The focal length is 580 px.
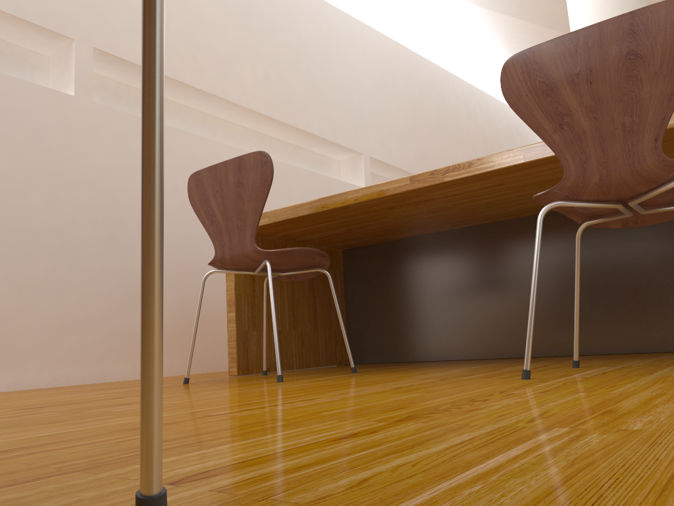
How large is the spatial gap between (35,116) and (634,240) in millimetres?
2344

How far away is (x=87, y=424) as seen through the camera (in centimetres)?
83

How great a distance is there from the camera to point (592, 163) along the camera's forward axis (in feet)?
3.85

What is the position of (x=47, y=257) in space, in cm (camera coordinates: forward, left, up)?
(229, 114, -2)

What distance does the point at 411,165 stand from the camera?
4845 mm

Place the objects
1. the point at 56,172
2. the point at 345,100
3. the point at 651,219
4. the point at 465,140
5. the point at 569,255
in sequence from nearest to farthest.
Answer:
the point at 651,219
the point at 569,255
the point at 56,172
the point at 345,100
the point at 465,140

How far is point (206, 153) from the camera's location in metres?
3.04

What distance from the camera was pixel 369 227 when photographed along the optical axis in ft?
7.81

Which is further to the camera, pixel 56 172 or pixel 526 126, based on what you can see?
pixel 526 126

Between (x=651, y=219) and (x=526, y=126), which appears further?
(x=526, y=126)

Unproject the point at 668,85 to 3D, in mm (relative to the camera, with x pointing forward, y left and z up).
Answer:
(1090, -619, 313)

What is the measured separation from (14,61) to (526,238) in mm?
2293

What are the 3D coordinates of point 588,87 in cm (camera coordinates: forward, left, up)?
(116, -50, 33)

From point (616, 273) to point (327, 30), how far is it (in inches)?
111

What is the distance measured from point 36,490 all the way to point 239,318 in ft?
6.13

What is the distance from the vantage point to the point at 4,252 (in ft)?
7.12

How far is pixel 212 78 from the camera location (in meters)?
3.16

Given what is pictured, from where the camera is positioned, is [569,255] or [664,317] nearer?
[664,317]

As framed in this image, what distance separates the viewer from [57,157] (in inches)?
94.0

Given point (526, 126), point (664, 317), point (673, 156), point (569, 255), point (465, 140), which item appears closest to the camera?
point (673, 156)

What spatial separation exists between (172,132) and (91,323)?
1.03 m

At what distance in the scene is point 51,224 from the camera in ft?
7.64

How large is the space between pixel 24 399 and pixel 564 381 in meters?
1.35
